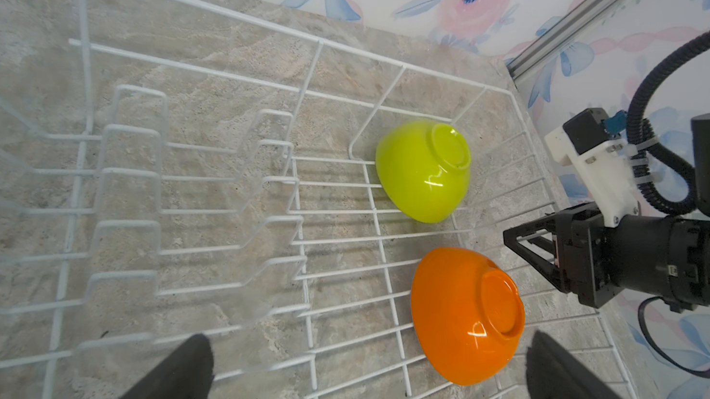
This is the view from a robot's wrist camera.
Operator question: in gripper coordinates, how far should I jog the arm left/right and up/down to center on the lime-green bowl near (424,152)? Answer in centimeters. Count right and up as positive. 5.7, -4.6
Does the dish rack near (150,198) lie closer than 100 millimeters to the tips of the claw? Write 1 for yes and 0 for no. 0
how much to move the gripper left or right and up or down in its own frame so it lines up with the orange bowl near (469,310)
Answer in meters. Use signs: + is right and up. 0.086, -0.135
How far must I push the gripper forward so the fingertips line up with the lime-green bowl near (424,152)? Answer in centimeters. 23.1
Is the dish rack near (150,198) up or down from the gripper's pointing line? down
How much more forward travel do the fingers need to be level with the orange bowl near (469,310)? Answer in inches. 5.1
